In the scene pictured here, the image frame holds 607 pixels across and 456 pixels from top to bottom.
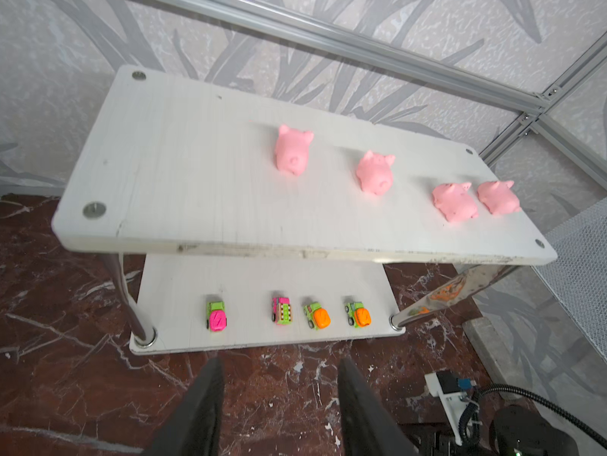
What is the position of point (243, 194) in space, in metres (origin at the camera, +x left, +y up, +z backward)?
(0.050, 0.026, -0.209)

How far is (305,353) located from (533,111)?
748 mm

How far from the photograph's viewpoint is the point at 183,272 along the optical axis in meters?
0.438

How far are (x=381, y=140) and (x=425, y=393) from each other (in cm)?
49.5

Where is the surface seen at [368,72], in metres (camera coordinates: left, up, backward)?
(-0.125, 0.285, -0.511)

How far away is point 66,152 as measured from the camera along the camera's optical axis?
469 millimetres

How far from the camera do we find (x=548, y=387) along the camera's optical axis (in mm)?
667

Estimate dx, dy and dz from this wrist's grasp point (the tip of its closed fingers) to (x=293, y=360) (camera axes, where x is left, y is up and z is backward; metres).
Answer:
(0.014, -0.185, -0.396)

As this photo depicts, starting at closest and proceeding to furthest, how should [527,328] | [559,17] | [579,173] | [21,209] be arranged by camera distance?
[21,209], [559,17], [579,173], [527,328]

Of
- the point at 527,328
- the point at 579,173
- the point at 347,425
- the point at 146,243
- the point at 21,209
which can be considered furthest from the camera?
the point at 527,328

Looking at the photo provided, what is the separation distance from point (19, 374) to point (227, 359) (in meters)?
0.294

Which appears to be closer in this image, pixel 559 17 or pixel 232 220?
pixel 232 220

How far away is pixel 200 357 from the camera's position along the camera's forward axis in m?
0.434

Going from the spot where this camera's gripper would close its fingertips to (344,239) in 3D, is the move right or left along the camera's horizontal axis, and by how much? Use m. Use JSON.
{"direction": "right", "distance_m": 0.042}

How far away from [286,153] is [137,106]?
0.141m

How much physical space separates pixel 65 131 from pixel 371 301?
0.669 m

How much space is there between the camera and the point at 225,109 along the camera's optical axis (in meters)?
0.265

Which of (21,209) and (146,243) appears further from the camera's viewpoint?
(21,209)

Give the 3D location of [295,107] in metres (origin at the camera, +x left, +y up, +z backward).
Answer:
(0.011, 0.139, -0.317)

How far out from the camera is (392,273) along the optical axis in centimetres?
70.7

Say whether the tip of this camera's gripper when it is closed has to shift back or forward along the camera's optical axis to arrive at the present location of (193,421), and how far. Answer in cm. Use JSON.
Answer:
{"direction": "back", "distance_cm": 3.0}

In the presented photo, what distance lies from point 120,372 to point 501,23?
0.876m

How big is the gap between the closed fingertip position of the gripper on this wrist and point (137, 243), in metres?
0.126

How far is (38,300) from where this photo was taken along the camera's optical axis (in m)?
0.391

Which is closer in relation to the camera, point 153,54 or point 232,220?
point 232,220

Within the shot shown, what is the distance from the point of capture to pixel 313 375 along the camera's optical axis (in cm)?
48.9

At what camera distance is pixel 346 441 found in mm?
85
